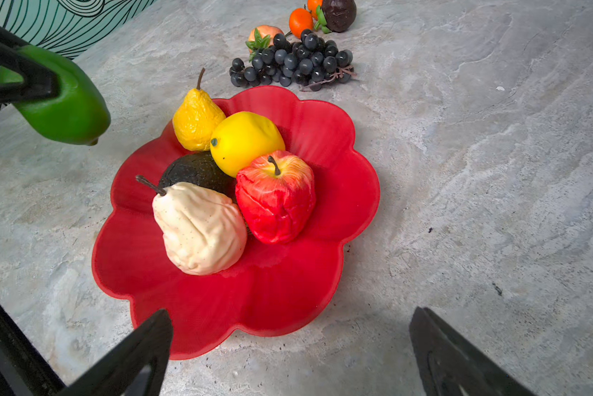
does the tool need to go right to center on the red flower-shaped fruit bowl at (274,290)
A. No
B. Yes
A.
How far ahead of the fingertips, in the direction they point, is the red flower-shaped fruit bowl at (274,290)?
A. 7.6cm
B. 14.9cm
A.
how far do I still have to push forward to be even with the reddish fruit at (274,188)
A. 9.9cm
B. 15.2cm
A.
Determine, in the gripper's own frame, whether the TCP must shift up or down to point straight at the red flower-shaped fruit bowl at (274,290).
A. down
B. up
A.
